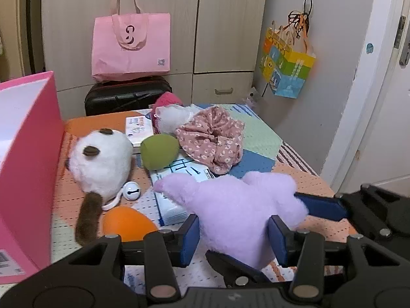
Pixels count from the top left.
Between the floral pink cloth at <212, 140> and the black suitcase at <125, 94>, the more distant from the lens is the black suitcase.
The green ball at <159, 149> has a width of 47mm.
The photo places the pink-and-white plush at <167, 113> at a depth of 326mm.
